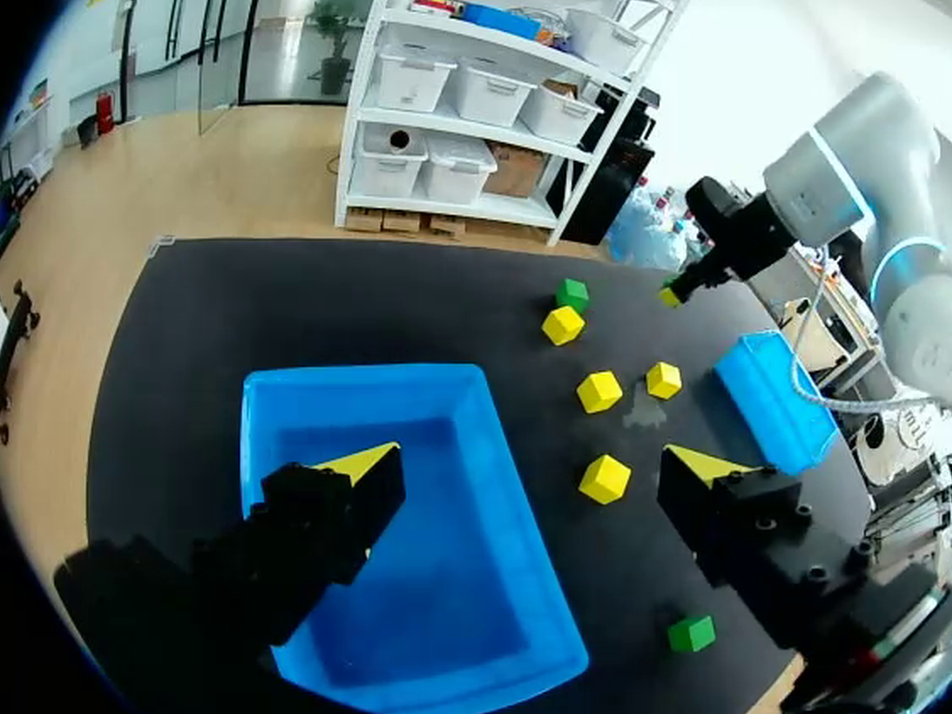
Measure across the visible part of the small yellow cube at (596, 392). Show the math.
Real span ≈ 4.2 cm
Edges: (581, 400), (617, 382)
Span in the image = √((617 - 581)² + (400 - 382)²) = 40 px
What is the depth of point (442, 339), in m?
0.345
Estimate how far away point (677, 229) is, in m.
1.701
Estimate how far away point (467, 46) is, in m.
1.289
